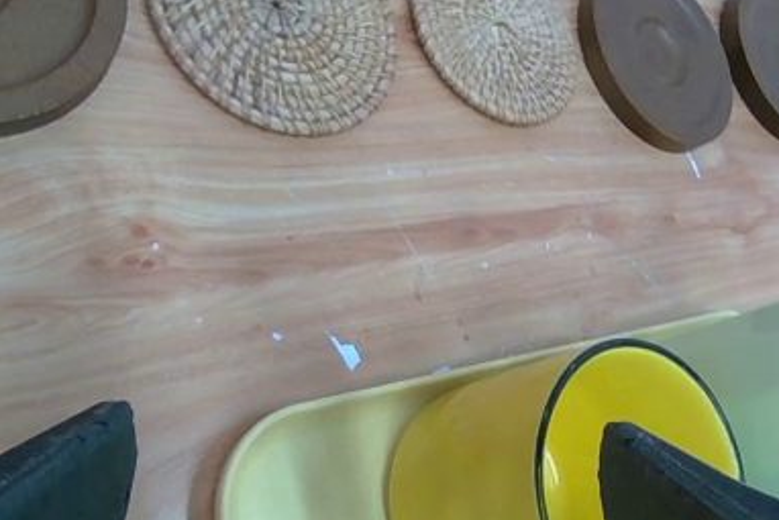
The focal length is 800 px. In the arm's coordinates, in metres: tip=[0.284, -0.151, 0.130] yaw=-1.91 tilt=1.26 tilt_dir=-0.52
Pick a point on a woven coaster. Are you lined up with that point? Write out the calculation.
Woven coaster: at (270, 13)
Where the gripper would land if lowered vertically: (176, 498)
Error right in the image ≈ 0.013 m
Error up in the image ≈ 0.184 m
Image right, in the arm's axes = (cos(yaw), sin(yaw)) = (cos(-1.91), sin(-1.91)) = (-0.333, -0.943)
Image up, in the arm's axes = (-sin(yaw), cos(yaw)) = (0.943, -0.333)
Move = error right × image right + error up × image up = 0.013 × (-0.333, -0.943) + 0.184 × (0.943, -0.333) = (0.169, -0.074) m
New position = tip + move = (0.284, -0.151) + (0.169, -0.074) = (0.453, -0.225) m
Length of the move = √(0.169² + (-0.074)²) = 0.184 m
Lined up (within 0.02 m)? 0.184 ≥ 0.02, so no
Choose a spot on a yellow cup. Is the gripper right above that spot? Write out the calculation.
Yellow cup: at (492, 492)
Where the gripper would land if lowered vertically: (176, 498)
Error right in the image ≈ 0.073 m
Error up in the image ≈ 0.001 m
Image right, in the arm's axes = (cos(yaw), sin(yaw)) = (cos(-1.91), sin(-1.91)) = (-0.333, -0.943)
Image up, in the arm's axes = (-sin(yaw), cos(yaw)) = (0.943, -0.333)
Move = error right × image right + error up × image up = 0.073 × (-0.333, -0.943) + 0.001 × (0.943, -0.333) = (-0.023, -0.069) m
New position = tip + move = (0.284, -0.151) + (-0.023, -0.069) = (0.261, -0.220) m
Length of the move = √((-0.023)² + (-0.069)²) = 0.073 m
Lined up (within 0.02 m)? 0.073 ≥ 0.02, so no
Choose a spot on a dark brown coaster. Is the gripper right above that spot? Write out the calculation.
Dark brown coaster: at (651, 47)
Where the gripper would land if lowered vertically: (176, 498)
Error right in the image ≈ 0.226 m
Error up in the image ≈ 0.256 m
Image right, in the arm's axes = (cos(yaw), sin(yaw)) = (cos(-1.91), sin(-1.91)) = (-0.333, -0.943)
Image up, in the arm's axes = (-sin(yaw), cos(yaw)) = (0.943, -0.333)
Move = error right × image right + error up × image up = 0.226 × (-0.333, -0.943) + 0.256 × (0.943, -0.333) = (0.166, -0.298) m
New position = tip + move = (0.284, -0.151) + (0.166, -0.298) = (0.450, -0.449) m
Length of the move = √(0.166² + (-0.298)²) = 0.341 m
Lined up (within 0.02 m)? 0.341 ≥ 0.02, so no
